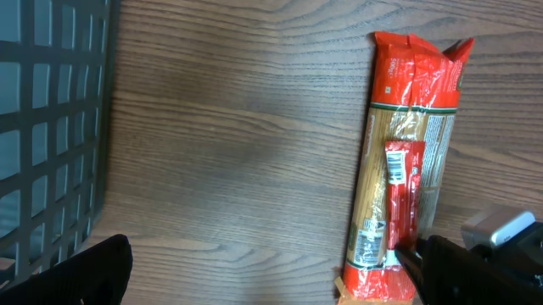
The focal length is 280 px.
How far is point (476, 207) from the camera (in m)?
0.318
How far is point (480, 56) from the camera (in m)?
0.274
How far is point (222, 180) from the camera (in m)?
0.306
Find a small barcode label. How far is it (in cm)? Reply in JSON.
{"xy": [394, 156], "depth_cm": 27.0}
